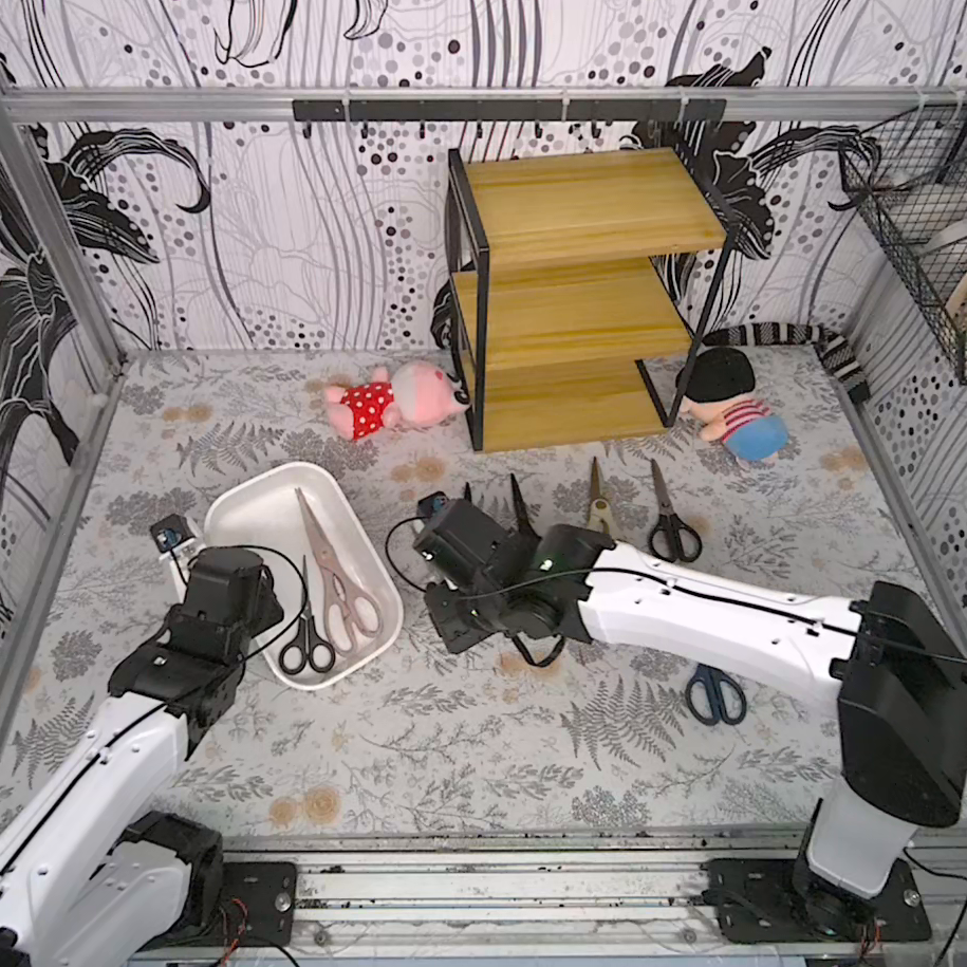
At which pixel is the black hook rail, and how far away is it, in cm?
(302, 111), 92.0 cm
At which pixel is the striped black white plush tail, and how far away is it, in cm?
(840, 354), 122.8 cm
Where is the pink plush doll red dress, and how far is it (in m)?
(416, 393), 1.096 m
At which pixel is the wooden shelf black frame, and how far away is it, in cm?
(582, 286), 109.3 cm
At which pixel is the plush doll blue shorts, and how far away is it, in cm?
(719, 384), 108.8 cm
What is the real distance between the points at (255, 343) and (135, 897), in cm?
84.0
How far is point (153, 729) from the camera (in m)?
0.549
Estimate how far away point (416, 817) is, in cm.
80.9
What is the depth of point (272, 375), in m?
1.213
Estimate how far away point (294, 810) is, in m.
0.813
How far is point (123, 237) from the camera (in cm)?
110.5
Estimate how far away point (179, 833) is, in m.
0.670
